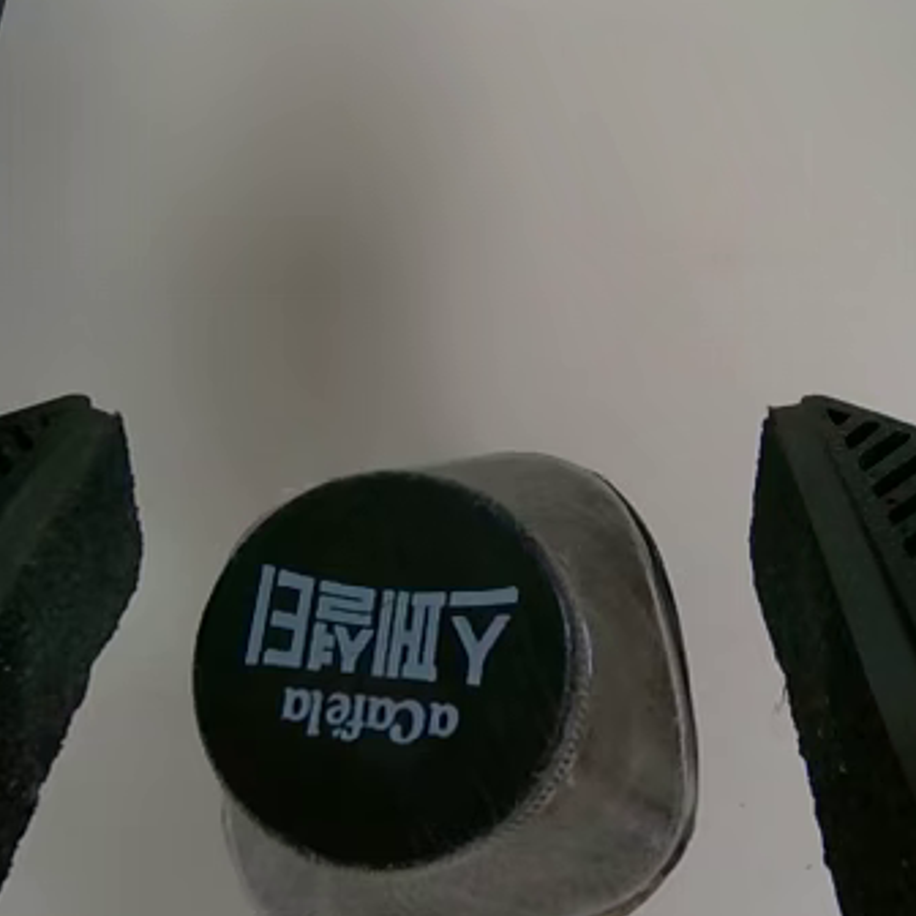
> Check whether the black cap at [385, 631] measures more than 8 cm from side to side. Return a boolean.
False
